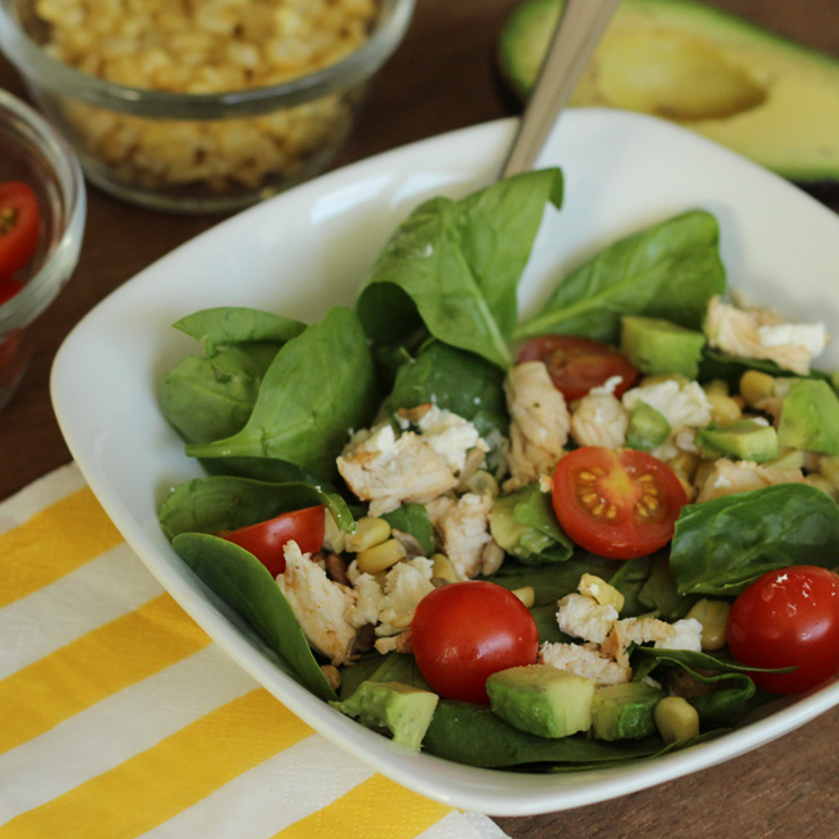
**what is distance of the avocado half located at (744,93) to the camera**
0.481 m

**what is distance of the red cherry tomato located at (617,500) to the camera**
0.358 m

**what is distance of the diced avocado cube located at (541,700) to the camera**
0.313 m

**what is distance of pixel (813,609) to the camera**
0.332 m

